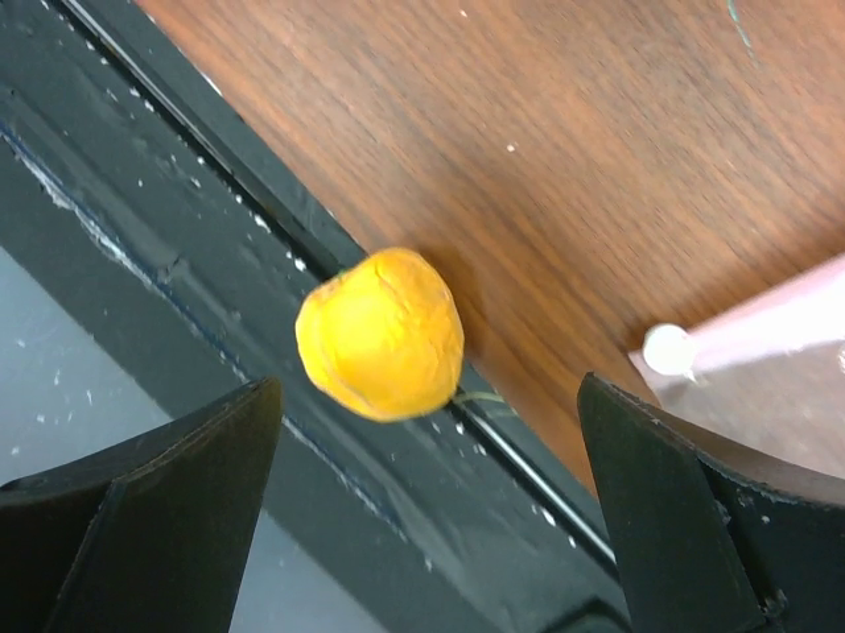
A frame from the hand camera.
Tell me how wide the lemon is. [centimeters] Round it. Tell me briefly.
I'd put it at 6 cm.
i need the depth for the lemon
[centimeters] Round it. Tell me briefly.
The depth is 16 cm.
